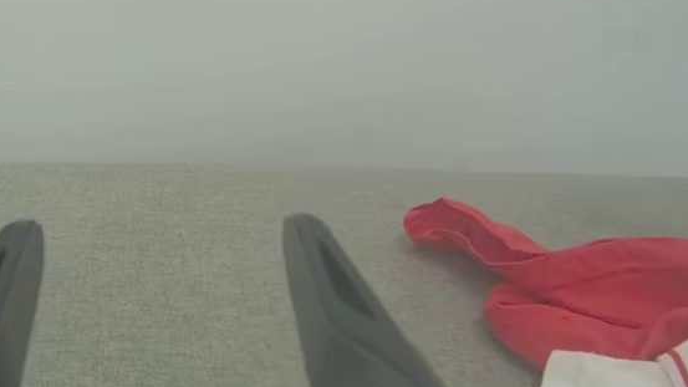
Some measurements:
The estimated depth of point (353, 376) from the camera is 3.1 inches.
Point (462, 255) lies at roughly 14.6 inches from the camera.
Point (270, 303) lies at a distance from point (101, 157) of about 14.5 inches.
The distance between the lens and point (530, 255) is 12.7 inches.
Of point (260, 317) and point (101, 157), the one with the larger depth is point (101, 157).
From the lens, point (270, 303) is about 11.7 inches away.
